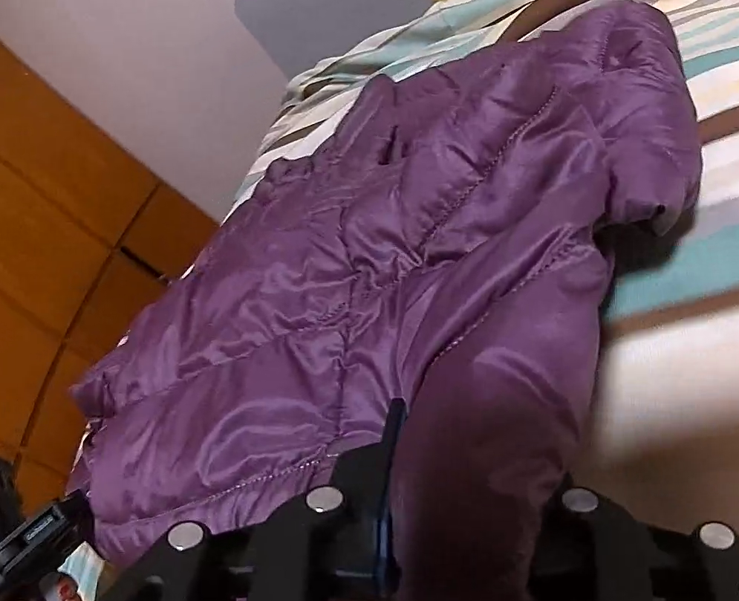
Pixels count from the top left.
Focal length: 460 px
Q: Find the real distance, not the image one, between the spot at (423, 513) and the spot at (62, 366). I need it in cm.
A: Around 153.8 cm
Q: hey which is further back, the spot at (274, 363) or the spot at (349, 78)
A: The spot at (349, 78)
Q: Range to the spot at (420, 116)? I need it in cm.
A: Around 28.3 cm
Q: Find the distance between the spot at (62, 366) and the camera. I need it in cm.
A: Around 122.1 cm
